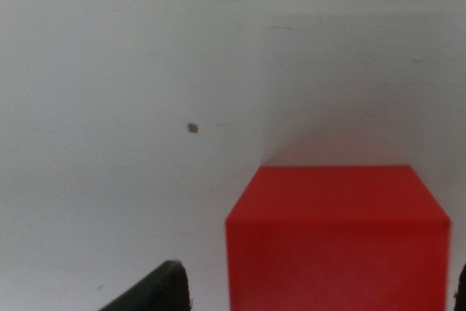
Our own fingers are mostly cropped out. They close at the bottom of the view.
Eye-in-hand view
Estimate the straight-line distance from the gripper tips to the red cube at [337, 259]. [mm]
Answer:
Roughly 24 mm.
